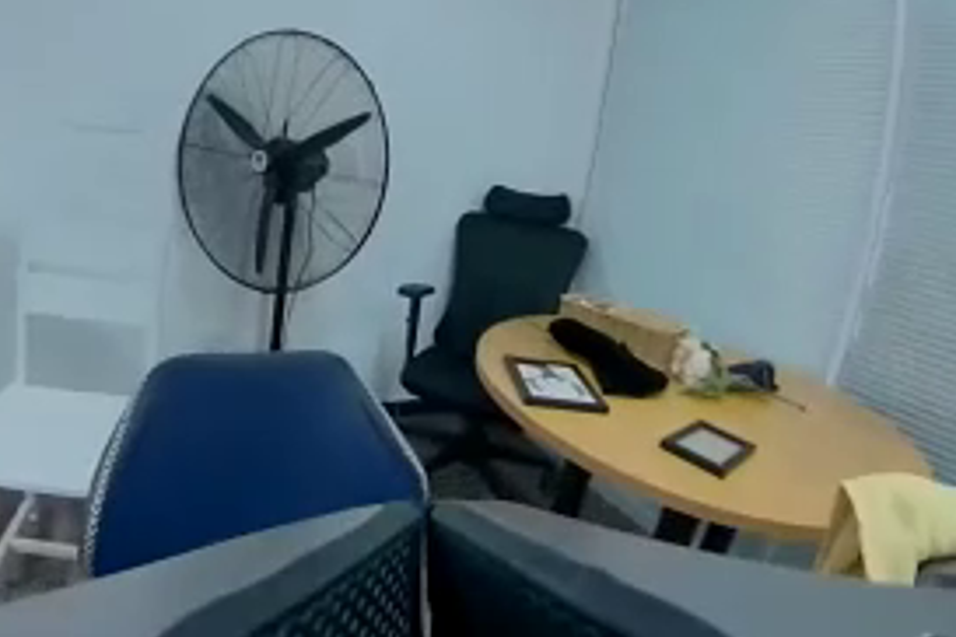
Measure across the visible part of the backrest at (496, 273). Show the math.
True span ≈ 46.0 cm
Endpoints: (453, 264), (570, 289)
Span in pixels = √((570 − 453)² + (289 − 264)²) = 120 px
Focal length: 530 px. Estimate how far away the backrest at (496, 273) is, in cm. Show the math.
Depth = focal length × true span / span in pixels = 530 × 46.0 / 120 = 203.2 cm
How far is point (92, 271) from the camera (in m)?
1.13
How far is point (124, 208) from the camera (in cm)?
157.8
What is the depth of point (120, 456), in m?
0.51
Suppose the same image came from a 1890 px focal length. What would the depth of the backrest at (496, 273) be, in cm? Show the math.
Depth = focal length × true span / span in pixels = 1890 × 46.0 / 120 = 724.5 cm
